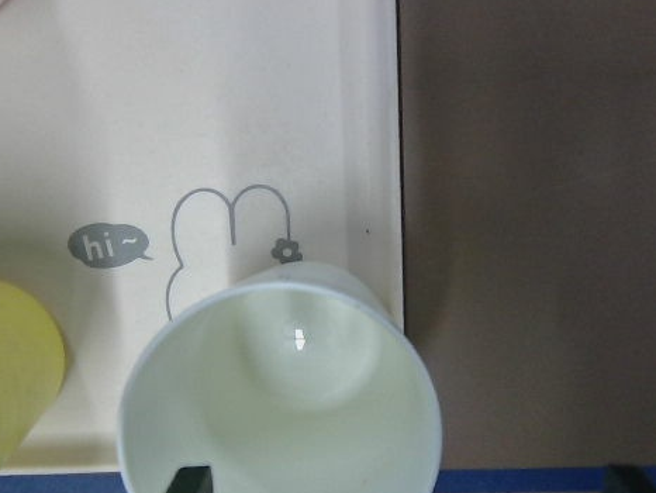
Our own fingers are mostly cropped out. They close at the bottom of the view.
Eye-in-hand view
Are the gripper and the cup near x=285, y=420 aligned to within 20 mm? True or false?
False

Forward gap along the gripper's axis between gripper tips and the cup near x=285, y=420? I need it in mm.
72 mm

